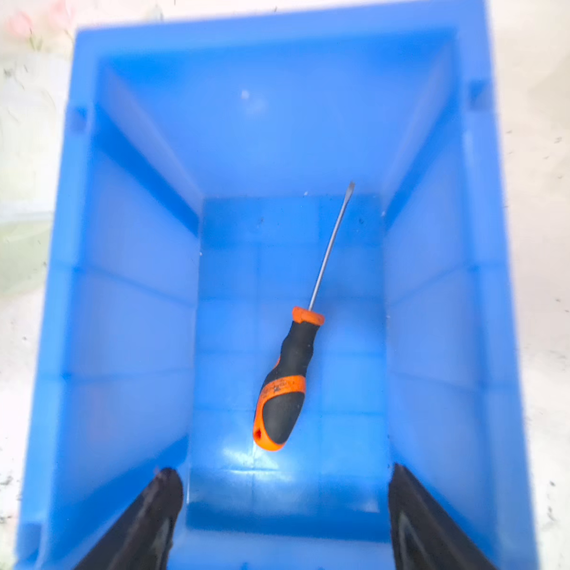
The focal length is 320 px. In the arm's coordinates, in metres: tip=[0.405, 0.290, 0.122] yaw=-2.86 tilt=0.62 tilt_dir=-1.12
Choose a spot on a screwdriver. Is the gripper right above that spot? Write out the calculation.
Screwdriver: pixel (280, 400)
Spot straight below the gripper: (300, 414)
Gap right in the picture ≈ -0.010 m
Gap up in the picture ≈ 0.008 m
Picture right, in the arm's axes = (cos(yaw), sin(yaw)) = (cos(-2.86), sin(-2.86)) = (-0.961, -0.278)
Picture up, in the arm's axes = (-sin(yaw), cos(yaw)) = (0.278, -0.961)
Move = gap right × picture right + gap up × picture up = -0.010 × (-0.961, -0.278) + 0.008 × (0.278, -0.961) = (0.012, -0.005) m
New position = tip + move = (0.405, 0.290) + (0.012, -0.005) = (0.417, 0.285) m
Distance to move = √(0.012² + (-0.005)²) = 0.013 m
Lined up (within 0.02 m)? 0.013 < 0.02, so yes
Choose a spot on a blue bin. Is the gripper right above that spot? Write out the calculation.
Blue bin: pixel (230, 121)
Spot straight below the gripper: (300, 414)
Gap right in the picture ≈ -0.028 m
Gap up in the picture ≈ 0.134 m
Picture right, in the arm's axes = (cos(yaw), sin(yaw)) = (cos(-2.86), sin(-2.86)) = (-0.961, -0.278)
Picture up, in the arm's axes = (-sin(yaw), cos(yaw)) = (0.278, -0.961)
Move = gap right × picture right + gap up × picture up = -0.028 × (-0.961, -0.278) + 0.134 × (0.278, -0.961) = (0.064, -0.121) m
New position = tip + move = (0.405, 0.290) + (0.064, -0.121) = (0.469, 0.169) m
Distance to move = √(0.064² + (-0.121)²) = 0.137 m
Lined up (within 0.02 m)? 0.137 ≥ 0.02, so no
